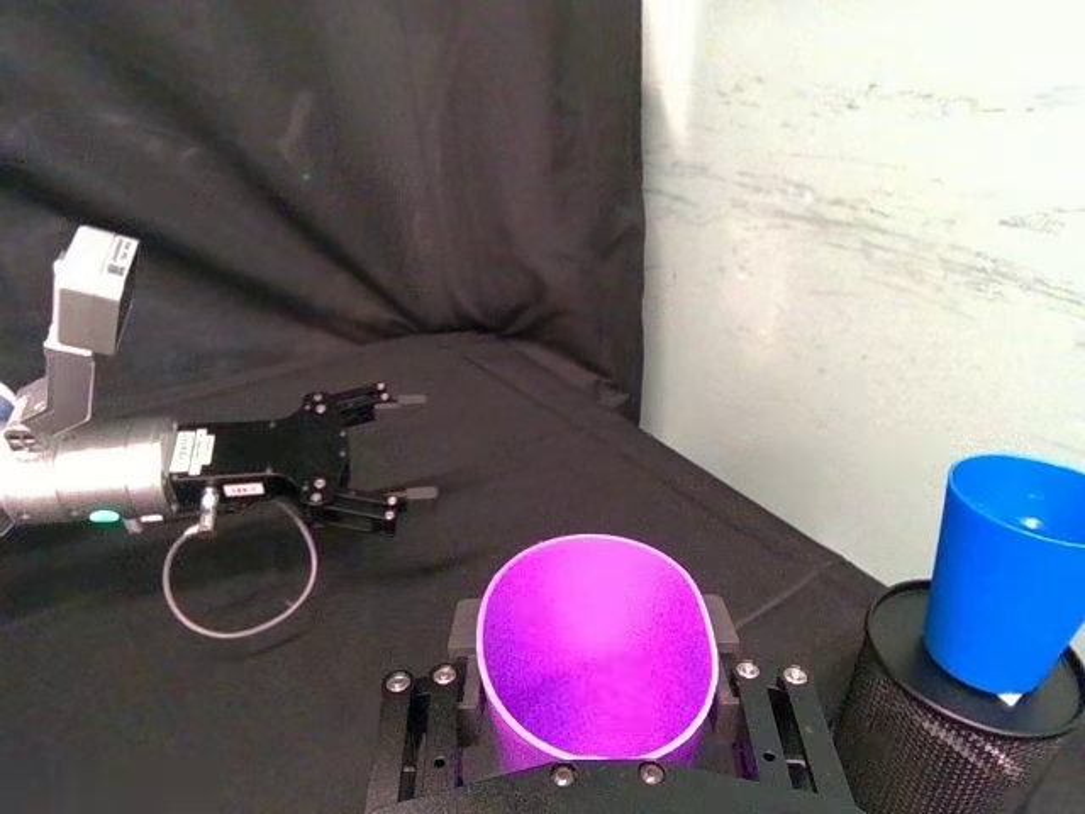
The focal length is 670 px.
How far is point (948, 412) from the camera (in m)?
0.669
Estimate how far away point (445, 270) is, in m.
0.832
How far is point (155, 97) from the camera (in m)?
0.629
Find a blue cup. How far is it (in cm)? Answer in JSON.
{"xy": [1009, 579], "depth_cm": 24.0}
